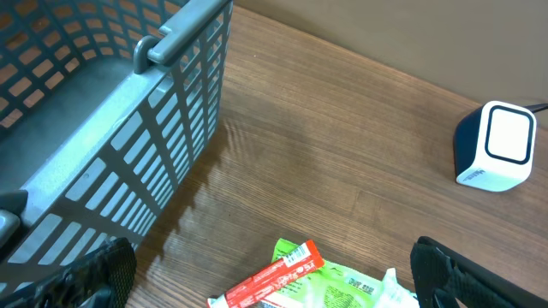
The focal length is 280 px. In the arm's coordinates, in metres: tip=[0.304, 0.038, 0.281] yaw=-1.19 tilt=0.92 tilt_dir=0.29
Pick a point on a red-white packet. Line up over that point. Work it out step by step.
Red-white packet: pixel (301, 262)
Where the gripper would land: (244, 280)
Offset right in the image ≈ 0.067 m
Offset up in the image ≈ 0.022 m
Image right, in the arm's axes = (cos(yaw), sin(yaw)) = (cos(-1.19), sin(-1.19)) = (0.372, -0.928)
Image up, in the arm's axes = (-sin(yaw), cos(yaw)) = (0.928, 0.372)
Move = offset right × image right + offset up × image up = 0.067 × (0.372, -0.928) + 0.022 × (0.928, 0.372) = (0.045, -0.054) m
New position = tip + move = (0.304, 0.038) + (0.045, -0.054) = (0.349, -0.016) m
Length of the move = √(0.045² + (-0.054)²) = 0.070 m
Lined up before moving (within 0.02 m)? 0.070 ≥ 0.02, so no
